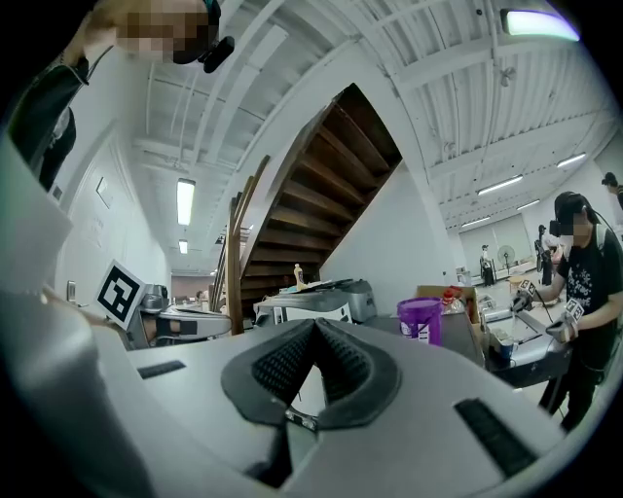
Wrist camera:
Question: Is there a bucket in view? True or false?
Answer: True

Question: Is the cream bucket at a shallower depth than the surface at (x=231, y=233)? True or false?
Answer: No cream bucket visible

